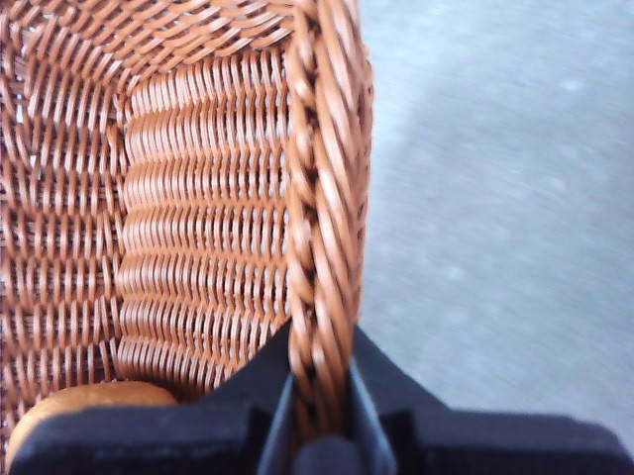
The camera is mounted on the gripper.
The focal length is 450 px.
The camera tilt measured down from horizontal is 60°.
